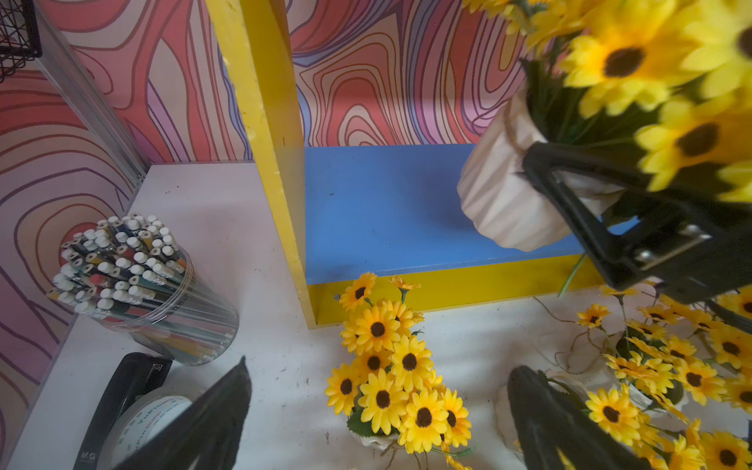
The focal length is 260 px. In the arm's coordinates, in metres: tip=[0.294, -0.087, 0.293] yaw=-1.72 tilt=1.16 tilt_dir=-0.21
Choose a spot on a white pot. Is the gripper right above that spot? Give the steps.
White pot: at (513, 214)
Going straight down, the gripper lands at: (351, 430)
Error right in the image ≈ 0.082 m
Error up in the image ≈ 0.085 m
Image right, in the arm's axes = (cos(yaw), sin(yaw)) = (cos(-1.72), sin(-1.72)) = (-0.149, -0.989)
Image up, in the arm's axes = (-sin(yaw), cos(yaw)) = (0.989, -0.149)
Move = error right · image right + error up · image up = 0.082 · (-0.149, -0.989) + 0.085 · (0.989, -0.149) = (0.072, -0.094) m
Goal = tip + move = (0.294, -0.087) + (0.072, -0.094) = (0.366, -0.181) m
Distance to move = √(0.072² + (-0.094)²) = 0.118 m
Lined up (within 0.02 m)? 0.118 ≥ 0.02, so no
